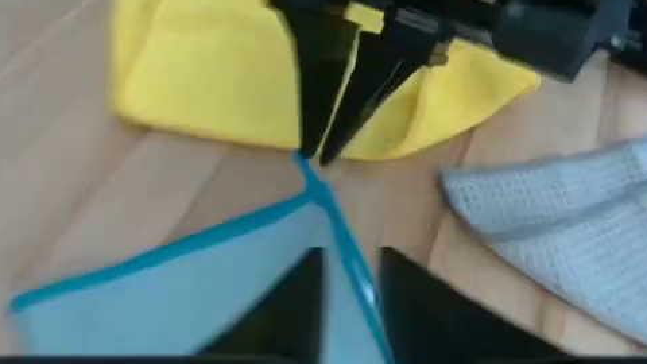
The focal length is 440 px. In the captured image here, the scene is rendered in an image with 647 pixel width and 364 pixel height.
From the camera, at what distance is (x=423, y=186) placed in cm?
28.2

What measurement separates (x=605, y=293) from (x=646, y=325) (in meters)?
0.030

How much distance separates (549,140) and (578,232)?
0.075 m

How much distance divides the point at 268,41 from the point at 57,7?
0.136 metres

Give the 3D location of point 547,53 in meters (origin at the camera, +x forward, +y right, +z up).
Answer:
(0.152, 0.078, 0.045)

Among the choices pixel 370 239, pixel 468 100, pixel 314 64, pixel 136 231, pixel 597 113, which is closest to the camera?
pixel 314 64

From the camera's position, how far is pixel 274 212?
250 mm

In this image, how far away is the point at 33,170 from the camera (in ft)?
0.751

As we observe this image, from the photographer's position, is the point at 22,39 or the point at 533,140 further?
the point at 533,140

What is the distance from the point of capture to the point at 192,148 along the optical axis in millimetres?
256

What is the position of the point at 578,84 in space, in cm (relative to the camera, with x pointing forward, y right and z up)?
(35.9, 20.9, 8.0)

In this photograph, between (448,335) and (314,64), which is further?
(314,64)

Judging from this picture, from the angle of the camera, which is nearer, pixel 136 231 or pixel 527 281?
pixel 136 231

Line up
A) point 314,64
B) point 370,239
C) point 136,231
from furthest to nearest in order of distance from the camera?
point 370,239
point 136,231
point 314,64

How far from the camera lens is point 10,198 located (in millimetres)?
220

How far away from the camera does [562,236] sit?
0.917 feet

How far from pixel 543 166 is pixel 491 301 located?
4.39 inches

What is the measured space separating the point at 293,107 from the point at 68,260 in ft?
0.500

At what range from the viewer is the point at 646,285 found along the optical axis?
0.916 feet

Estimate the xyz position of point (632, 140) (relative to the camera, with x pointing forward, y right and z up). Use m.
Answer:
(0.343, 0.242, 0.032)

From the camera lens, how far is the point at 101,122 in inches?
9.83

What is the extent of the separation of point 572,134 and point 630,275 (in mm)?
110

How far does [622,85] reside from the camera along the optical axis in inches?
14.56
